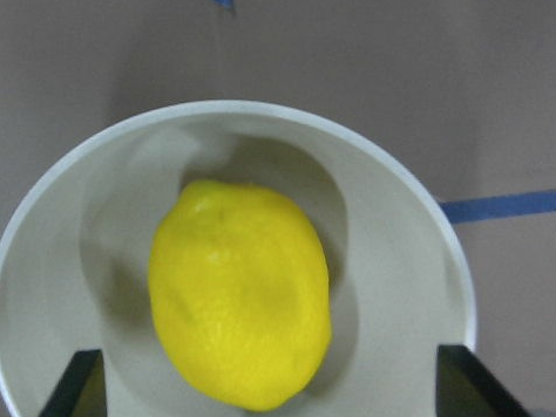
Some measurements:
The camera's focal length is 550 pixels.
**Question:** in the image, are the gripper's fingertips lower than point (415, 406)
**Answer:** No.

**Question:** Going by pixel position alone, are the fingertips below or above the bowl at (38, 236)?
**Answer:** In the picture, the fingertips are below the bowl at (38, 236).

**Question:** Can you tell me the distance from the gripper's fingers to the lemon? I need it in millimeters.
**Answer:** That's about 28 millimetres.

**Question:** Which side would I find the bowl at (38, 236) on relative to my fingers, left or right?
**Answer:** Left!

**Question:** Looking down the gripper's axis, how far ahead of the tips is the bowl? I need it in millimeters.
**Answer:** Still 19 millimetres.

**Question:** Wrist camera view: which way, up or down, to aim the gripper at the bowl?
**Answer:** Move up in the image.

